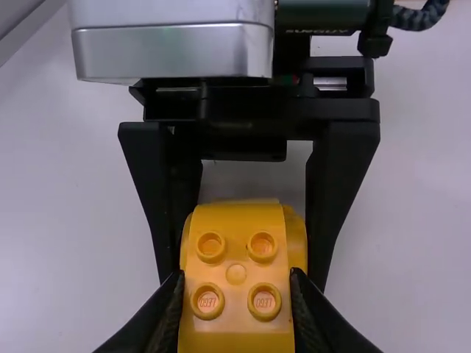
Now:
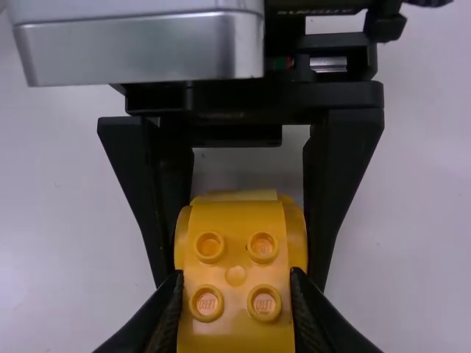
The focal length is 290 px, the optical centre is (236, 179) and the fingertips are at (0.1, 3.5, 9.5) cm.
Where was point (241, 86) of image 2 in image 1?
[250, 97]
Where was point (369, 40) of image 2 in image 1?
[365, 62]
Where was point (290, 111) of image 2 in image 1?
[294, 123]
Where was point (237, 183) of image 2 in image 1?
[242, 194]
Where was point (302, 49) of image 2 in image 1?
[306, 69]
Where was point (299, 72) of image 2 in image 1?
[304, 88]
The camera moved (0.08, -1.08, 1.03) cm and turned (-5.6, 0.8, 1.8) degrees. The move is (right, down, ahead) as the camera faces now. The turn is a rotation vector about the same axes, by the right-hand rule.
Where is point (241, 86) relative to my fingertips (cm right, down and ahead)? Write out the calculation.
Same point in image 1: (250, 97)
Lens distortion: small
Corrected for the turn = (250, 97) rotated by (5.6, -0.8, -1.8) degrees = (243, 65)
Disparity in y = 65 - 86 = -21 px
Pixels from centre = 65 - 179 = -114 px
Depth = (focal length · move down - pixels from centre · move ahead) / disparity = (290 · (-1.08) - (-114) · 1.03) / (-21) = (-313.2 - (-117.42)) / (-21) = -195.78 / (-21) = 9.3 cm
Right of the camera = (x - centre x) · depth / focal length = (241 - 236) · 9.3 / 290 = 0.2 cm
Down from the camera = (y - centre y) · depth / focal length = (86 - 179) · 9.3 / 290 = -3.0 cm
From the fingertips = (right, down, depth) - fingertips = (0.2, -3.0, 9.3) - (0.1, 3.5, 9.5) = (0.1, -6.5, -0.2) cm
Between the fingers? no
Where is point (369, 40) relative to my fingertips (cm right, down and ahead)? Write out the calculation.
Same point in image 1: (365, 62)
Lens distortion: small
Corrected for the turn = (365, 62) rotated by (5.6, -0.8, -1.8) degrees = (362, 24)
Disparity in y = 24 - 40 = -16 px
Pixels from centre = 24 - 179 = -155 px
Depth = (focal length · move down - pixels from centre · move ahead) / disparity = (290 · (-1.08) - (-155) · 1.03) / (-16) = (-313.2 - (-159.65)) / (-16) = -153.55 / (-16) = 9.6 cm
Right of the camera = (x - centre x) · depth / focal length = (369 - 236) · 9.6 / 290 = 4.4 cm
Down from the camera = (y - centre y) · depth / focal length = (40 - 179) · 9.6 / 290 = -4.6 cm
From the fingertips = (right, down, depth) - fingertips = (4.4, -4.6, 9.6) - (0.1, 3.5, 9.5) = (4.3, -8.1, 0.1) cm
Between the fingers? no
